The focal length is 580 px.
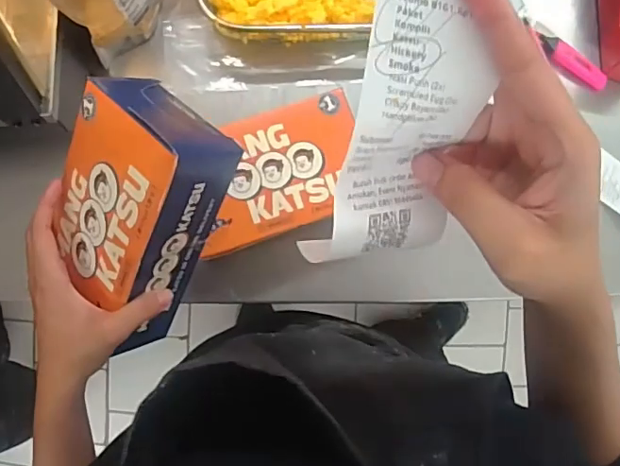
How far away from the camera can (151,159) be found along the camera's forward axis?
34.3 cm

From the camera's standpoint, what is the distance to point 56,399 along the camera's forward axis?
1.219 feet

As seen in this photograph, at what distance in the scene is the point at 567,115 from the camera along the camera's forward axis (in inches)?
7.62

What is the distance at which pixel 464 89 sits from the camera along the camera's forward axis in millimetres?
209

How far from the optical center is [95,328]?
372mm

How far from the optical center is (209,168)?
36.3 centimetres

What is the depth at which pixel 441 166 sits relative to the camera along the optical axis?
229mm

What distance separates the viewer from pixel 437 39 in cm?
19.8
